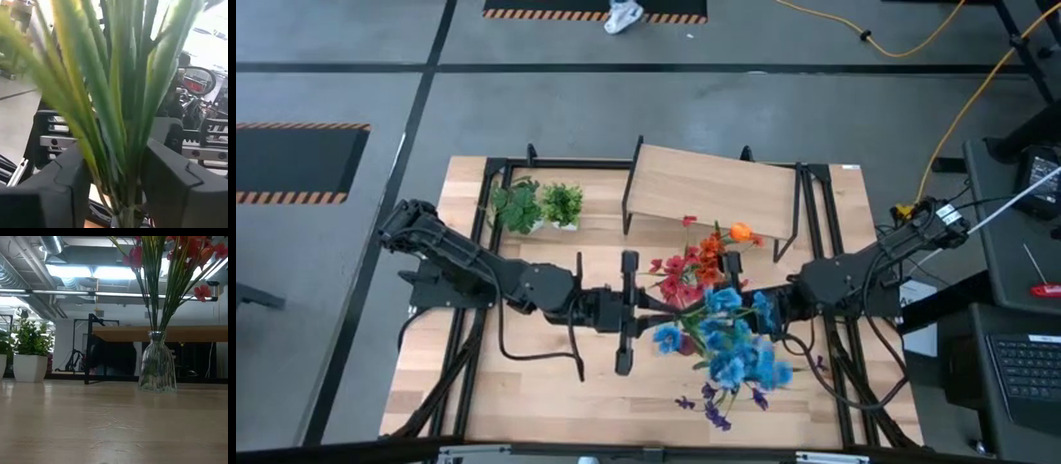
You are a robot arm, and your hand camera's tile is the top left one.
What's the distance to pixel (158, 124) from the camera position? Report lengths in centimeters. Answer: 17.1 cm
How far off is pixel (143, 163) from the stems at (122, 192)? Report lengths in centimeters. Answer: 1.9 cm
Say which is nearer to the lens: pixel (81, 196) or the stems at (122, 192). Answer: pixel (81, 196)
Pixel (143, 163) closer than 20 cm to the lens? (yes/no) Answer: yes
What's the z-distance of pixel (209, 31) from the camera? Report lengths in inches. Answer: 176.2 in
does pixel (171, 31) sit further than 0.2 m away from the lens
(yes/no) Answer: no
